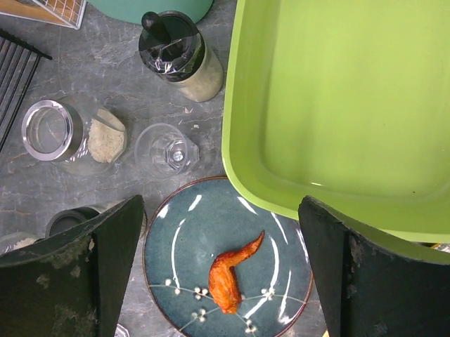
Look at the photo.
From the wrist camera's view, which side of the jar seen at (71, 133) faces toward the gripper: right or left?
right
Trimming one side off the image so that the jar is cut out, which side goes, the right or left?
left
